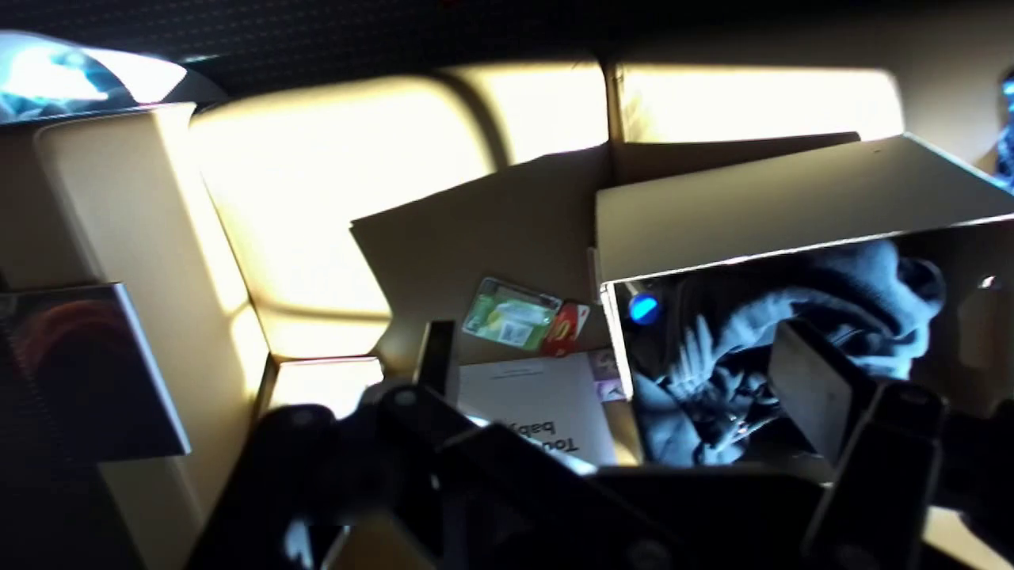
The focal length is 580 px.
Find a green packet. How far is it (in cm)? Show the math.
Location: (512, 311)
Edges: (472, 303), (548, 326)
Apparent size = √((548 - 472)² + (326 - 303)²) = 79 px
True size ≈ 12.2 cm
Depth = focal length × true size / apparent size = 580 × 12.2 / 79 = 89.6 cm
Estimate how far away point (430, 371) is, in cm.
12.9
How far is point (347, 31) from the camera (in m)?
1.04
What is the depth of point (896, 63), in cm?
74.2
